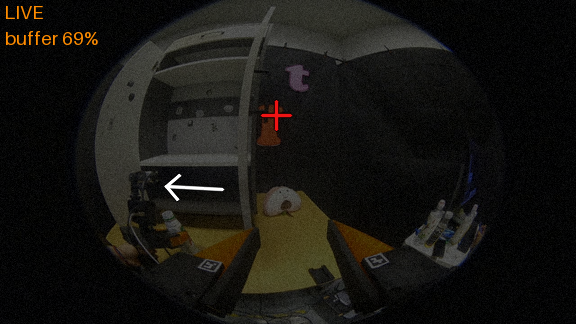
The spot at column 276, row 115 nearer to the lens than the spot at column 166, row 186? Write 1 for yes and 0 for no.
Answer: 0
